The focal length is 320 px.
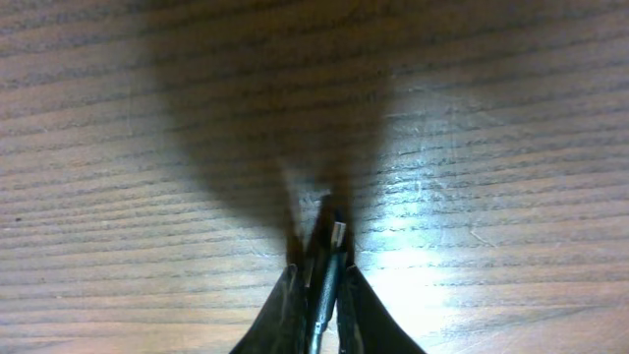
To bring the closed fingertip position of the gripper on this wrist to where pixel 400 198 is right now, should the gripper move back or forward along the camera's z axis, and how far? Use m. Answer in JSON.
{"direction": "back", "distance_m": 0.018}

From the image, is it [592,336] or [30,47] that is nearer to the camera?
[30,47]

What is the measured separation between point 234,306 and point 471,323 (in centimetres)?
8.0

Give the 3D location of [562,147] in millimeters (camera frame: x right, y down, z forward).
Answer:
(53, -6, 67)

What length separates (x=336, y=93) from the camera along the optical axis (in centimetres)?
6.2

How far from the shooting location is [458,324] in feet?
0.35

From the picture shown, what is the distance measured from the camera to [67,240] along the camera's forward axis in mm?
93

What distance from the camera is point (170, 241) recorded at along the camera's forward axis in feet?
0.30

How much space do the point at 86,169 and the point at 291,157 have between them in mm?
50

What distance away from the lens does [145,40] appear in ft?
0.19

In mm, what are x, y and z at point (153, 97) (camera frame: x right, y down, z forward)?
(-32, -16, 65)

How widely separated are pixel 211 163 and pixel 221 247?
0.03 metres

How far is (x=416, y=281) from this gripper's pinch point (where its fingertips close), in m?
0.03

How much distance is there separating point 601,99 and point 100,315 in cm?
15.8

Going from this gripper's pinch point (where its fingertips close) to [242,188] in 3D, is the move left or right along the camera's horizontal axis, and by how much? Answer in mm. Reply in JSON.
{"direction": "left", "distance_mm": 17}

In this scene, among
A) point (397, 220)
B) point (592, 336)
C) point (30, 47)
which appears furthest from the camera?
point (592, 336)

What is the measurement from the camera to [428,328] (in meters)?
0.11

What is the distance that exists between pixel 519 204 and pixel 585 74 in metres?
0.03

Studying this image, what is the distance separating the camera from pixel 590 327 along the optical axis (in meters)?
0.10

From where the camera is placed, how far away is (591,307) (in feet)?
0.32

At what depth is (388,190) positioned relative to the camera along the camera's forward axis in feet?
0.25

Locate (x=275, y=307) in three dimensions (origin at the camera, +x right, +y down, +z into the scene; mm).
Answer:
(-8, 30, 73)

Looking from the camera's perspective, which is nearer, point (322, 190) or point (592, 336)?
point (322, 190)

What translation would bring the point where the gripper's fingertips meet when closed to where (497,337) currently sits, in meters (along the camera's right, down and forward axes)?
(0.065, 0.022, 0.016)

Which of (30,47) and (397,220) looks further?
(397,220)

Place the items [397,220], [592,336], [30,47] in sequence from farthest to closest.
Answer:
[592,336] → [397,220] → [30,47]

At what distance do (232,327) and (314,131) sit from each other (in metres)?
0.09
